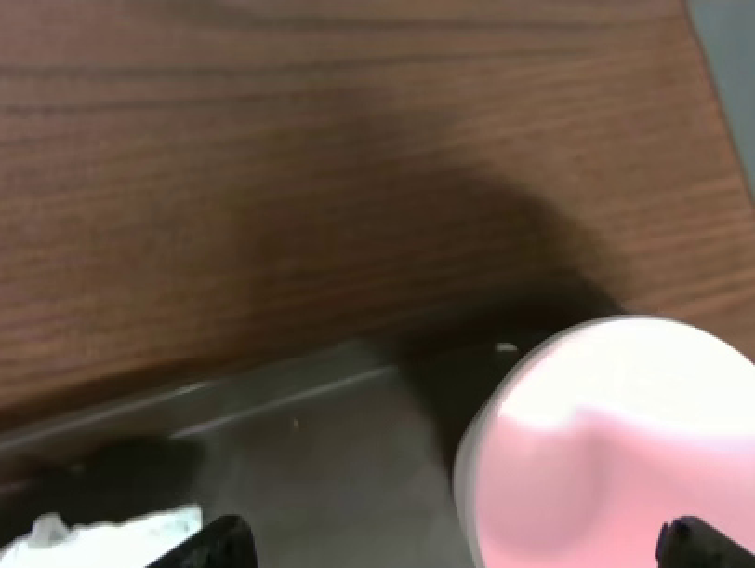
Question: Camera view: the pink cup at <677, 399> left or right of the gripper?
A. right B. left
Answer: A

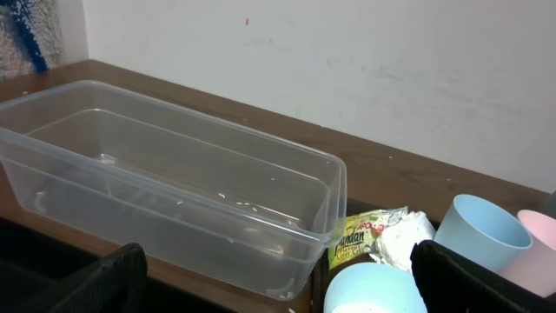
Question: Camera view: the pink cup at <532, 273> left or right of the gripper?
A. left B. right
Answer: B

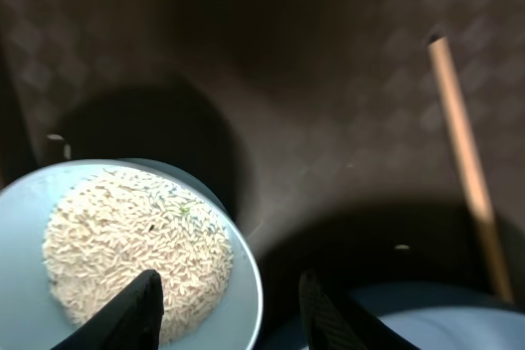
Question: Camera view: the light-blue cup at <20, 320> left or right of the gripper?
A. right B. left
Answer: B

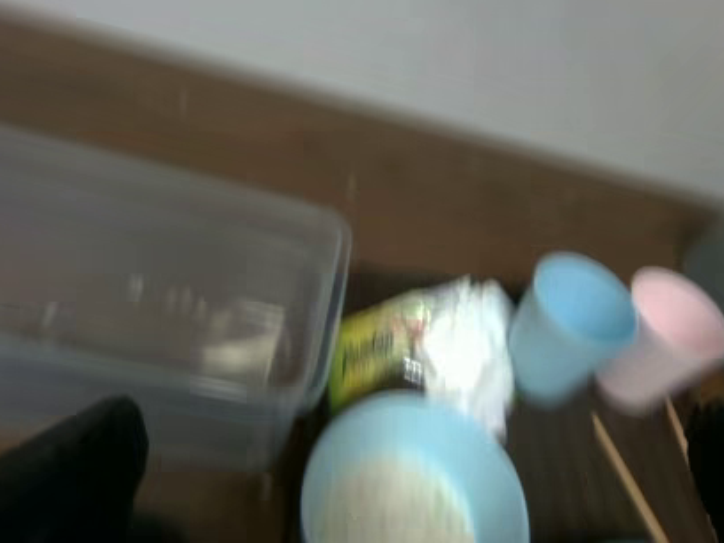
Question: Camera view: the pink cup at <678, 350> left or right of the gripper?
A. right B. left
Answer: A

